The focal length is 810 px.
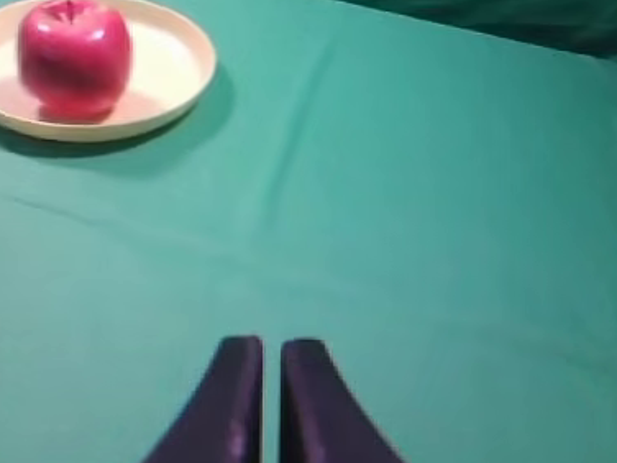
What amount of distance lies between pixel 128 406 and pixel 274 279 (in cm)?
11.4

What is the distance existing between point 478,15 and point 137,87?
0.341m

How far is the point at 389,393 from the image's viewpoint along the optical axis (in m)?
0.418

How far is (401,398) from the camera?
41.7cm

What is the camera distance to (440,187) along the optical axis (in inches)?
21.60

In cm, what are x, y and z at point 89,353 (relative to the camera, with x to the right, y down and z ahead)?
(-11.0, 6.1, 40.8)

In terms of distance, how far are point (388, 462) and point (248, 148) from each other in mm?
475

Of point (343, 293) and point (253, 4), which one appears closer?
point (343, 293)

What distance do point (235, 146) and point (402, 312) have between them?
0.171 meters

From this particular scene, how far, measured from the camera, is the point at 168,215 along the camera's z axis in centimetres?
49.1

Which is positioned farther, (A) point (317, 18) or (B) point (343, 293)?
(A) point (317, 18)

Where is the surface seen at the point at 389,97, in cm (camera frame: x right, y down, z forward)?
(6.3, -10.4, 62.5)

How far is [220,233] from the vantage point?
0.486 meters

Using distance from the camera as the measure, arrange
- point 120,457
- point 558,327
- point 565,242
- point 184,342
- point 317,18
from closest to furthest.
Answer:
point 120,457 < point 184,342 < point 558,327 < point 565,242 < point 317,18

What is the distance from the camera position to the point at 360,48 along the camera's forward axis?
2.215 feet

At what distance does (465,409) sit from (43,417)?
204mm

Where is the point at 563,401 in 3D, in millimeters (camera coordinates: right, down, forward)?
(129, 86, 431)

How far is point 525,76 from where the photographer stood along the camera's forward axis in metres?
0.677

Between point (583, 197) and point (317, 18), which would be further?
point (317, 18)

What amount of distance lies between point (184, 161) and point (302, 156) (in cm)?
8.1

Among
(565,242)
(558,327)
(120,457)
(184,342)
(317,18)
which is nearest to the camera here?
(120,457)

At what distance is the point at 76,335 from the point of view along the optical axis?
41.6cm

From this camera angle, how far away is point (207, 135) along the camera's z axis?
0.558 meters
